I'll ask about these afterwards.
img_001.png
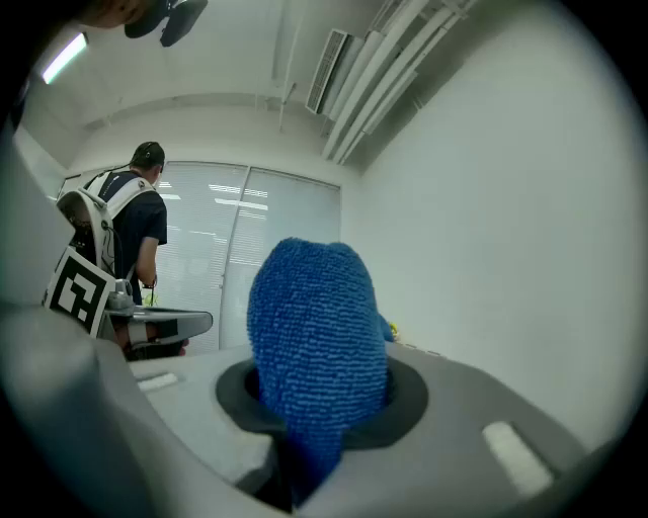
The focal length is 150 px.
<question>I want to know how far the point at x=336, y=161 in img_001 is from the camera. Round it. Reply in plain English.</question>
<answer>1.8 metres, roughly.</answer>
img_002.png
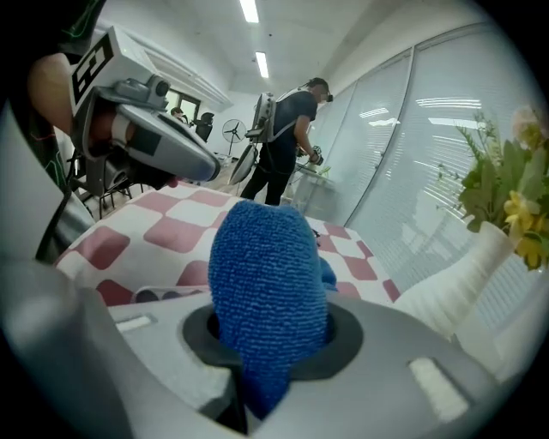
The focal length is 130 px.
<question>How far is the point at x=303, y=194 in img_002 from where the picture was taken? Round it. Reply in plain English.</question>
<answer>The camera is 1.9 metres from the point at x=303, y=194 in img_002.</answer>
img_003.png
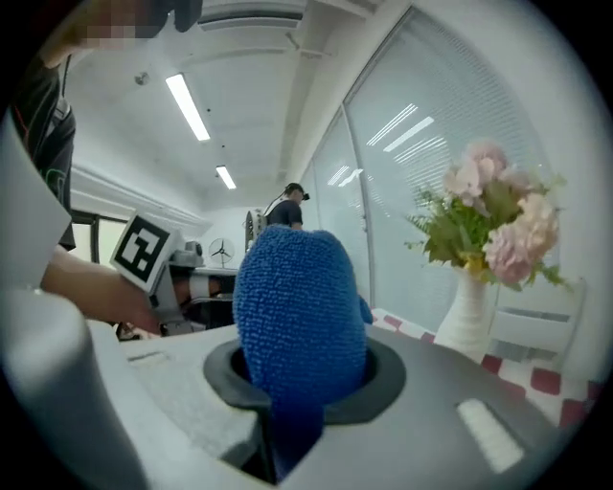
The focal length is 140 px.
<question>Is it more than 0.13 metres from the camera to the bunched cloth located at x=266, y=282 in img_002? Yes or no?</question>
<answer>No.</answer>
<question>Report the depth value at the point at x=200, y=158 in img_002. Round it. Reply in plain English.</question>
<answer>That's 0.1 metres.</answer>
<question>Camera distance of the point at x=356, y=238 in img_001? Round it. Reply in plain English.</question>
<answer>The point at x=356, y=238 in img_001 sits about 1.7 metres away.</answer>
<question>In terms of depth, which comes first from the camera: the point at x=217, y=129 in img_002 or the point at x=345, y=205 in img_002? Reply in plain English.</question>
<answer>The point at x=345, y=205 in img_002 is nearer the lens.</answer>
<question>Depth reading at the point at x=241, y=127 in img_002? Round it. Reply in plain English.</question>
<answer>3.1 metres or so.</answer>
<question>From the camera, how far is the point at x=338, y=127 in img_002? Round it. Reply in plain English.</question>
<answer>It's roughly 1.6 metres from the lens.</answer>
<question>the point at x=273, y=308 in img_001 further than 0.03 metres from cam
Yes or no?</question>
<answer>Yes.</answer>
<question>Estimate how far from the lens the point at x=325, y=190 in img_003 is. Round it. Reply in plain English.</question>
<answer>It's roughly 1.8 metres from the lens.</answer>
